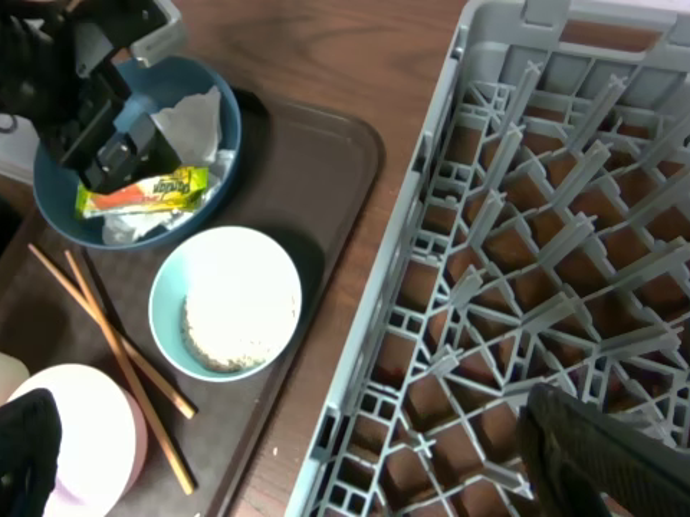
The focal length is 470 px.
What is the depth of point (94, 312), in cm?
41.4
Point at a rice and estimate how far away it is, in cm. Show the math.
Pixel: (239, 318)
Opposite edges: (183, 325), (293, 325)
Size in pixels = 293 - 183 = 110 px
True size ≈ 9.3 cm
Distance = focal length · true size / size in pixels = 470 · 9.3 / 110 = 39.7 cm
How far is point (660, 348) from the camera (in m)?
0.285
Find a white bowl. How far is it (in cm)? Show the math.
Pixel: (230, 257)
Opposite edges: (224, 227), (224, 381)
Size in pixels = 381 - 227 = 154 px
True size ≈ 12.0 cm
Distance = focal length · true size / size in pixels = 470 · 12.0 / 154 = 36.6 cm
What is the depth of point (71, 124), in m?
0.317
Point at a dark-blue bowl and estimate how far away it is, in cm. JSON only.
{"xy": [178, 78], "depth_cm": 45.5}
